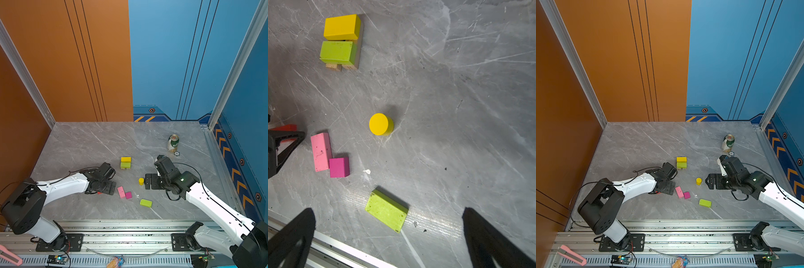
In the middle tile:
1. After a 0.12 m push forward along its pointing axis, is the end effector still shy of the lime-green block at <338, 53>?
Yes.
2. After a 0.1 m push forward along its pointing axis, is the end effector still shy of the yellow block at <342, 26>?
Yes.
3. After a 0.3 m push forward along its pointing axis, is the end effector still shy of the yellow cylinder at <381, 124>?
No.
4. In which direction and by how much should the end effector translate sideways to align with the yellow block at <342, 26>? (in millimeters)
I'd say 71 mm to the left.
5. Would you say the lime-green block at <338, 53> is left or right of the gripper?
I'd say left.
